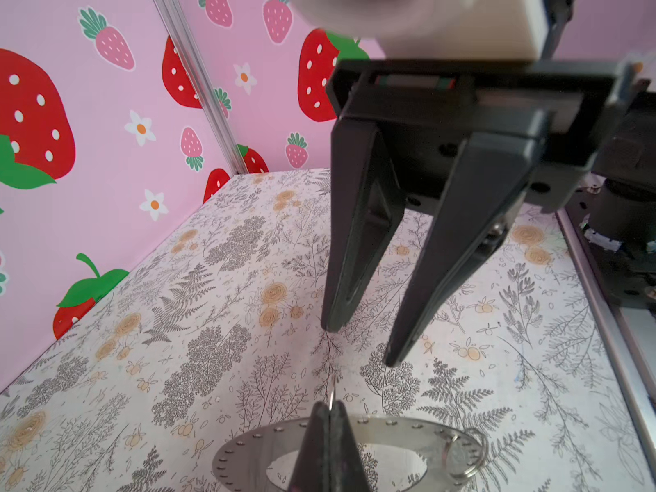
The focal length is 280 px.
Along the viewing direction, how far away is the point at [151, 132] in centimetres? Digits only.
Answer:
62
Give me the depth of the point at [426, 82]. I need it in centimetres. Digits only.
Answer:
10
Quick one: depth of the point at [66, 252] in centimetres? Digits only.
Answer:
48
Please verify whether the lens is less than 5.2 centimetres from the point at [449, 111]. Write 1 for yes and 0 for no.
Answer:
0
whats closer to the camera the point at [171, 213] or the point at [633, 66]
Answer:
point at [633, 66]
Depth of the point at [423, 157] from the viewer in centimetres? Digits only.
Answer:
11
